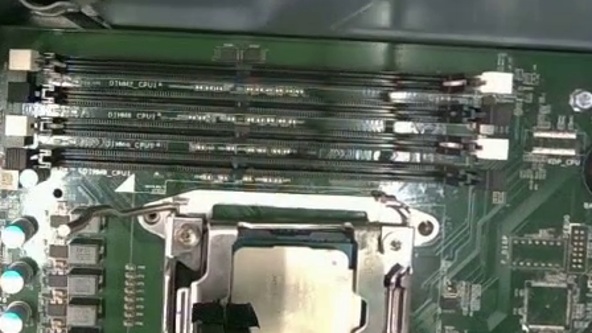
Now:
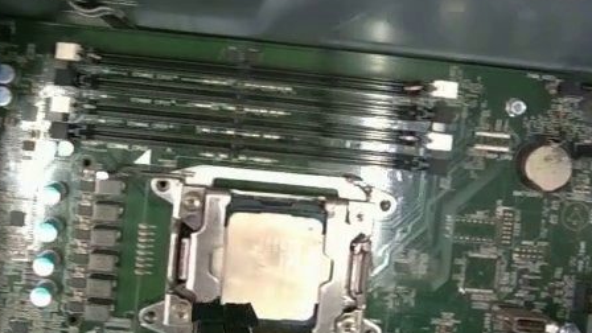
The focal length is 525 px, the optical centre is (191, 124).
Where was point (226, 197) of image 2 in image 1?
[233, 232]
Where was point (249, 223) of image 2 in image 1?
[260, 261]
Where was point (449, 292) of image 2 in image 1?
[510, 331]
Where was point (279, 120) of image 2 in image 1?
[290, 131]
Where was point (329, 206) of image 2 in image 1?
[357, 233]
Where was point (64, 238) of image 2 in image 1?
[35, 286]
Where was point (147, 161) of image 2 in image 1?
[130, 189]
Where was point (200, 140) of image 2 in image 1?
[194, 160]
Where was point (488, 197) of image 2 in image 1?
[552, 212]
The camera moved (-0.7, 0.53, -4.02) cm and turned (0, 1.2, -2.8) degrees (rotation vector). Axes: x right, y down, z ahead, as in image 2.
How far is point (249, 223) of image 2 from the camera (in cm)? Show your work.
In image 1: (260, 261)
Lens distortion: small
Corrected for the turn = (260, 261) rotated by (0, -1.2, 2.8) degrees = (242, 264)
Disparity in y = 264 − 223 = 41 px
Pixels from centre = 264 − 124 = 140 px
Depth = (focal length × move down − pixels from centre × move ahead) / disparity = (525 × 0.53 − 140 × (-4.02)) / 41 = (278.25 − (-562.8)) / 41 = 841.05 / 41 = 20.5 cm
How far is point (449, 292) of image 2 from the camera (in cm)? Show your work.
In image 1: (510, 331)
Lens distortion: small
Corrected for the turn = (510, 331) rotated by (0, -1.2, 2.8) degrees = (485, 343)
Disparity in y = 343 − 292 = 51 px
Pixels from centre = 343 − 124 = 219 px
Depth = (focal length × move down − pixels from centre × move ahead) / disparity = (525 × 0.53 − 219 × (-4.02)) / 51 = (278.25 − (-880.38)) / 51 = 1158.63 / 51 = 22.7 cm
